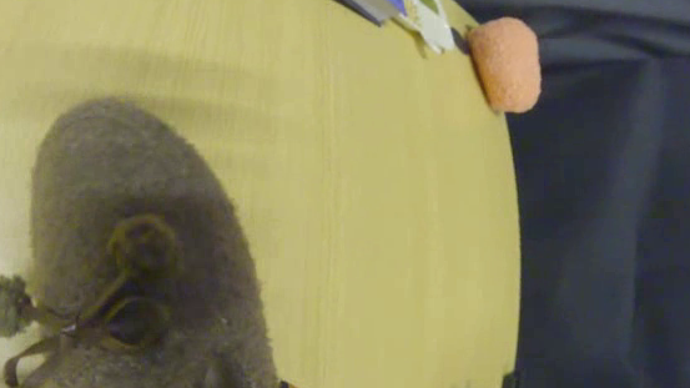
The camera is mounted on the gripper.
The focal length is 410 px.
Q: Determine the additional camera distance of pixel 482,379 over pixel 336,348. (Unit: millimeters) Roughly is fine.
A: 170 millimetres
